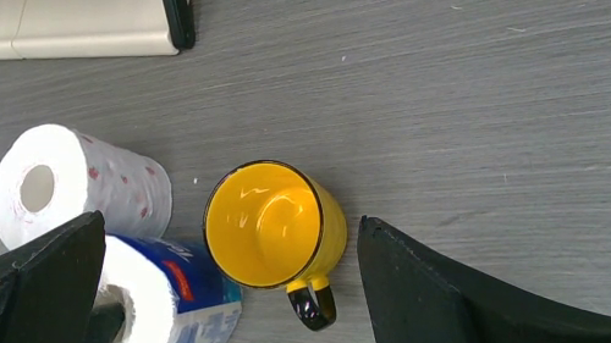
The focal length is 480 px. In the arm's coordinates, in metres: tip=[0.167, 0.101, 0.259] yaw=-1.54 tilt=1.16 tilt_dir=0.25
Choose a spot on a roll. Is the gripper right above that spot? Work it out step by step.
Roll: pixel (59, 173)
Spot straight below the gripper: (379, 263)
Error right in the image ≈ -0.215 m
Error up in the image ≈ 0.068 m
Image right, in the arm's axes = (cos(yaw), sin(yaw)) = (cos(-1.54), sin(-1.54)) = (0.031, -1.000)
Image up, in the arm's axes = (-sin(yaw), cos(yaw)) = (1.000, 0.031)
Move = error right × image right + error up × image up = -0.215 × (0.031, -1.000) + 0.068 × (1.000, 0.031) = (0.061, 0.217) m
Goal = tip + move = (0.167, 0.101) + (0.061, 0.217) = (0.228, 0.318) m
Length of the move = √(0.061² + 0.217²) = 0.225 m
Lined up (within 0.02 m)? 0.225 ≥ 0.02, so no
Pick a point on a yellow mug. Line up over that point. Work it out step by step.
Yellow mug: pixel (274, 228)
Spot straight below the gripper: (379, 263)
Error right in the image ≈ -0.080 m
Error up in the image ≈ 0.029 m
Image right, in the arm's axes = (cos(yaw), sin(yaw)) = (cos(-1.54), sin(-1.54)) = (0.031, -1.000)
Image up, in the arm's axes = (-sin(yaw), cos(yaw)) = (1.000, 0.031)
Move = error right × image right + error up × image up = -0.080 × (0.031, -1.000) + 0.029 × (1.000, 0.031) = (0.027, 0.081) m
Goal = tip + move = (0.167, 0.101) + (0.027, 0.081) = (0.194, 0.182) m
Length of the move = √(0.027² + 0.081²) = 0.085 m
Lined up before moving (within 0.02 m)? 0.085 ≥ 0.02, so no
